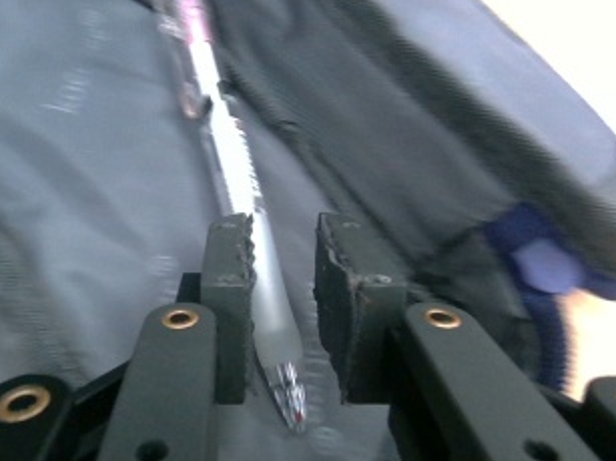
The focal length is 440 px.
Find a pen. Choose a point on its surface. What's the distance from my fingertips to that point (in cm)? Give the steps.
Where the fingertips would meet: pixel (282, 249), depth ≈ 11.2 cm
Pen: pixel (205, 101), depth ≈ 13.9 cm
Forward = object depth - fingertip depth = 13.9 - 11.2 = 2.7 cm
Right of the fingertips ≈ -2.2 cm
Down from the fingertips ≈ -4.6 cm
Straight-line distance = sqrt(forward^2 + right^2 + down^2) = sqrt(2.7^2 + (-2.2)^2 + (-4.6)^2) = 5.8 cm
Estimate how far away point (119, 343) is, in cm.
10.7
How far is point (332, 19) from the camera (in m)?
0.118
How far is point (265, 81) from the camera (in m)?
0.143
